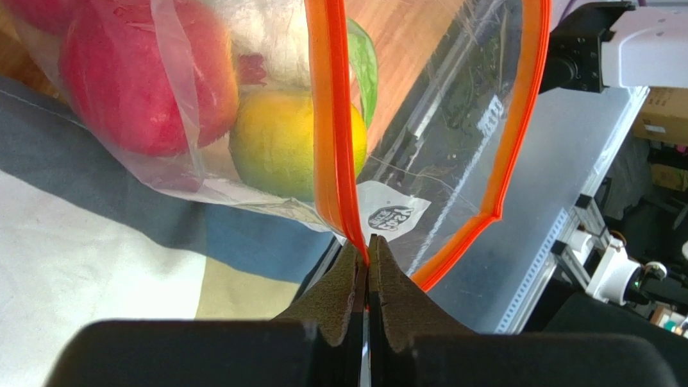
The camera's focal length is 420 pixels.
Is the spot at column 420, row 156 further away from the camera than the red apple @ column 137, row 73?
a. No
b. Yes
b.
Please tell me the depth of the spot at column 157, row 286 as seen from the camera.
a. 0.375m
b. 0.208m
b.
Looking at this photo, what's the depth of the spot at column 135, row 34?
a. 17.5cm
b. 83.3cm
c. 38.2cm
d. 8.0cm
a.
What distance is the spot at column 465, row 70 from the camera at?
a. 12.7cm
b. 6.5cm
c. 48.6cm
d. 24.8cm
c.
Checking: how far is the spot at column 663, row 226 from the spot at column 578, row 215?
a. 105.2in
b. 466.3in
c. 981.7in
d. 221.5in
a.
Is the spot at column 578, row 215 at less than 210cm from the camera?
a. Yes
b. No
a.
